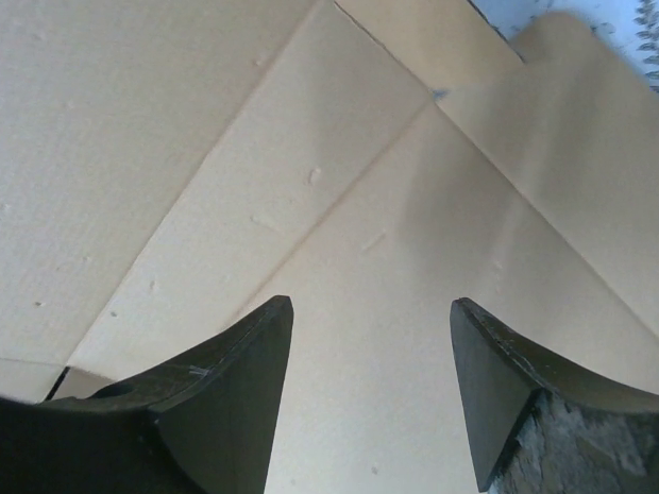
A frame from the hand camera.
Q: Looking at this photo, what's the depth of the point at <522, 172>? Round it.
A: ~19 cm
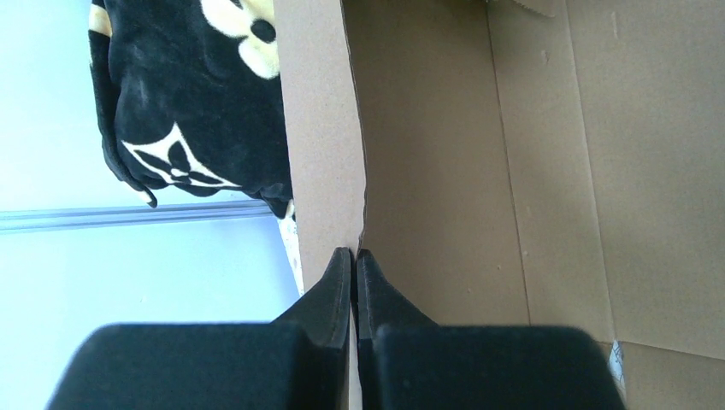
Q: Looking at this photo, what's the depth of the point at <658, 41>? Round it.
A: ~19 cm
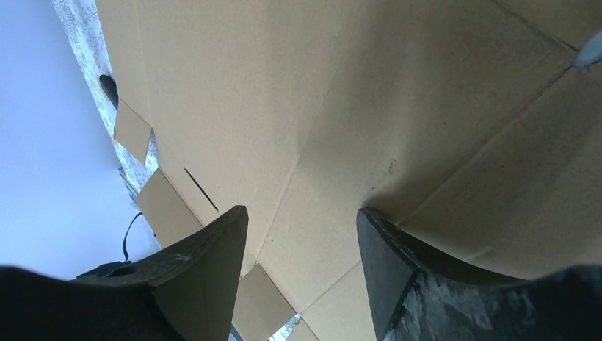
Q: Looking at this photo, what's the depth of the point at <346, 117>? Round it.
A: ~13 cm
